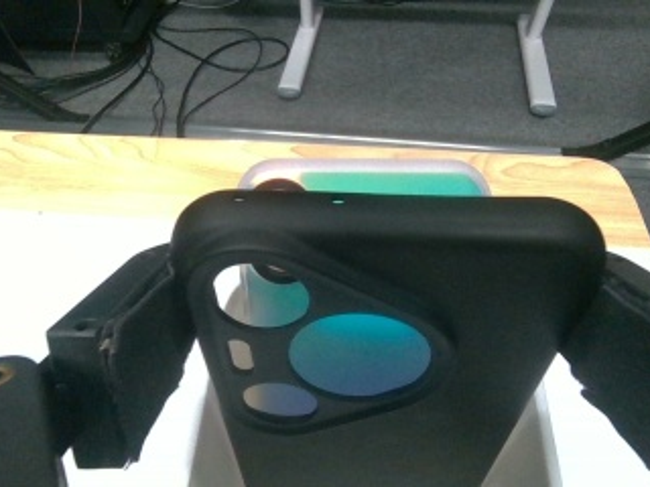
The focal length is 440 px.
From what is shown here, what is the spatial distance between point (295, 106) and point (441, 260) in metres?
1.328

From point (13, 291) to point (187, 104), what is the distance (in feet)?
3.958

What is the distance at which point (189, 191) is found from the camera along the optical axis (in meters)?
0.325

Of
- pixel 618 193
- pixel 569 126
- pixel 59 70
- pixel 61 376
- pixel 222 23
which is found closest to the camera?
pixel 61 376

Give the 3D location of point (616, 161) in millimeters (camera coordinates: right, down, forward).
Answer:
(788, -222, 1182)

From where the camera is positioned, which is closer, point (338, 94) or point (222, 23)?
point (338, 94)

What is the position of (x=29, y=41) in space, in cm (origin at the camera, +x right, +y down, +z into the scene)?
(-84.9, -58.1, 125.9)

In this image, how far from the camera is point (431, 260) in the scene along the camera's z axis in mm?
74

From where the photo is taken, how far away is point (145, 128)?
1295 mm

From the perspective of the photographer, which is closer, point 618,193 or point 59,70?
point 618,193

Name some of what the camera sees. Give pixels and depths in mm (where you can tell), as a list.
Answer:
- black phone case (384, 305): 78 mm
- silver-rimmed phone (374, 183)

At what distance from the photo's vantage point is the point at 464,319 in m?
0.081

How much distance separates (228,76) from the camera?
1.421 meters

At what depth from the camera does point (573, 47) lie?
4.818 feet

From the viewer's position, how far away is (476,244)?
0.073 meters

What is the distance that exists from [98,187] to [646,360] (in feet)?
1.140

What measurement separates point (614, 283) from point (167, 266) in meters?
0.081

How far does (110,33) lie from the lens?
4.405 feet
